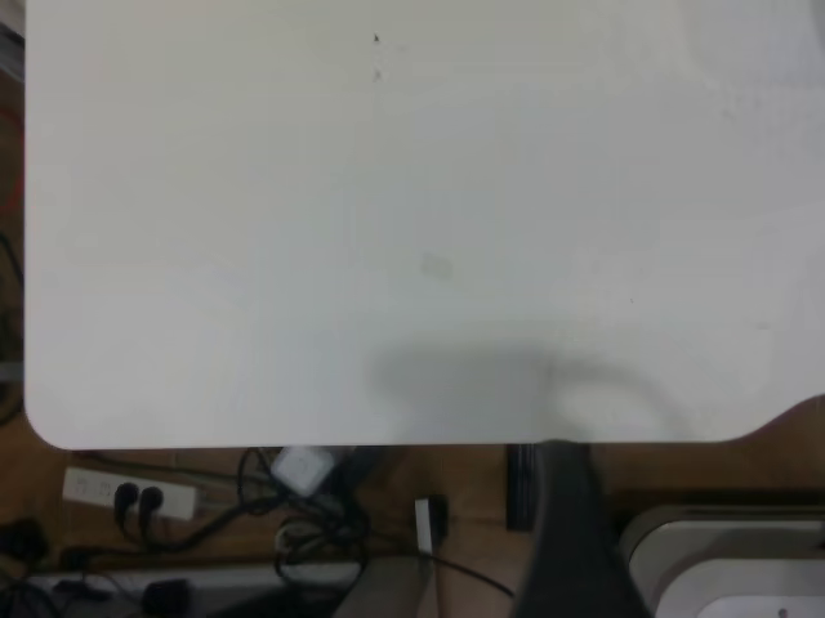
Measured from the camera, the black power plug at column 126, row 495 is 132.3 centimetres away.
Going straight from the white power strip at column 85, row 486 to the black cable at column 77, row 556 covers 12.1 centimetres.
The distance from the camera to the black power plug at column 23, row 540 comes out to 135.4 centimetres.
